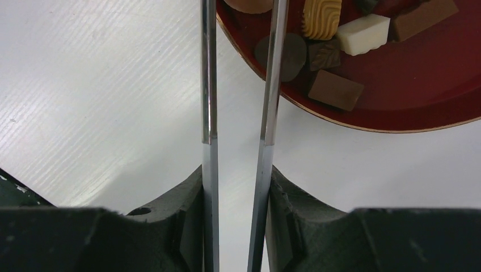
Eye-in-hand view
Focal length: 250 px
**Question:** Sweeping upward from the bottom border of the picture, would the white block near (x=361, y=35) be reached after the brown block near (x=334, y=90)?
**Answer:** Yes.

**Question:** Which side, left or right, should the arm veer to avoid clipping the white block near (x=361, y=35)?
**Answer:** Left.

